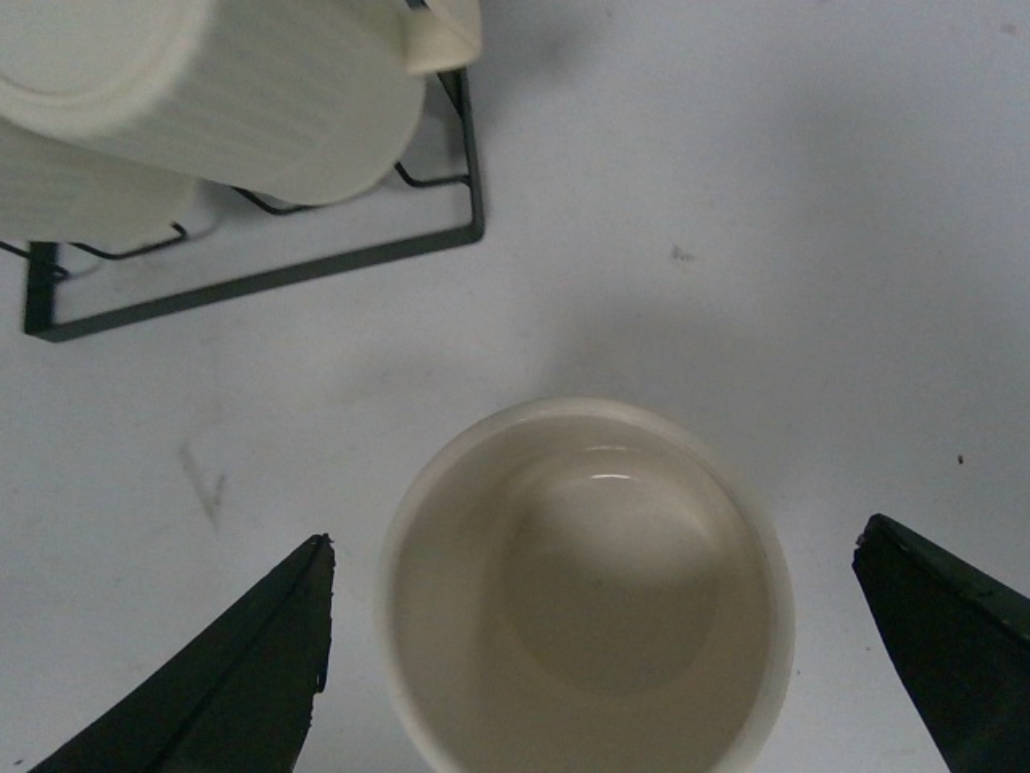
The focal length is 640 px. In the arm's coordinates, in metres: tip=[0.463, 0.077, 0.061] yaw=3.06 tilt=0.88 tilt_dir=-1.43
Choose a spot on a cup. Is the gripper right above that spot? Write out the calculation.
Cup: at (588, 607)
Spot straight below the gripper: (634, 577)
Error right in the image ≈ -0.017 m
Error up in the image ≈ -0.010 m
Image right, in the arm's axes = (cos(yaw), sin(yaw)) = (cos(3.06), sin(3.06)) = (-0.997, 0.082)
Image up, in the arm's axes = (-sin(yaw), cos(yaw)) = (-0.082, -0.997)
Move = error right × image right + error up × image up = -0.017 × (-0.997, 0.082) + (-0.010) × (-0.082, -0.997) = (0.018, 0.009) m
Target = tip + move = (0.463, 0.077) + (0.018, 0.009) = (0.481, 0.086) m
Distance to move = √(0.018² + 0.009²) = 0.02012 m
Lined up (within 0.02 m)? 0.02012 ≥ 0.02, so no
